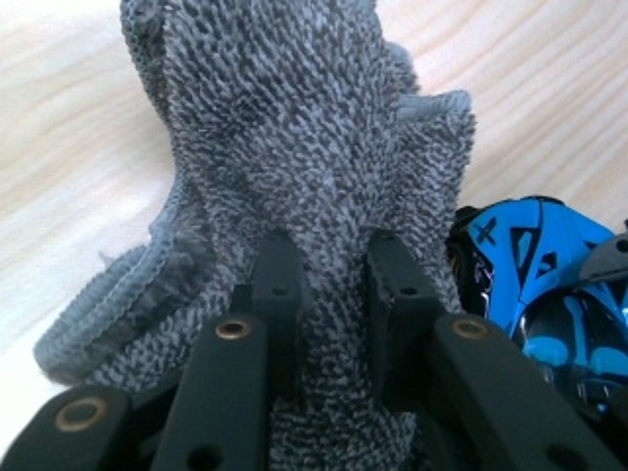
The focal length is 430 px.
**Question:** Compared with the point at <344, 50>, is the toy car seen at <577, 295> farther from the camera? Return a boolean.
**Answer:** True

**Question:** Please give distance of the point at <448, 391> from the toy car seen at <577, 295>. Answer in mm.
**Answer:** 81 mm

**Question:** Looking at this photo, would you say the point at <309, 20> is nearer to the camera than the point at <468, 79>? Return a boolean.
**Answer:** True

**Question:** Tell me how far it is between the point at <309, 20> and the point at <468, 79>. Answer in mm.
**Answer:** 110 mm

**Question:** Of the two, the point at <177, 95> and the point at <454, 73>, which one is farther back?
**Answer:** The point at <454, 73>

**Question:** Find the real distance, not the image one, between the point at <430, 316> and the point at <454, 73>. Answer in mm.
**Answer:** 128 mm

**Question:** distance from camera to the point at <448, 391>, in mm?
**Answer:** 62 mm

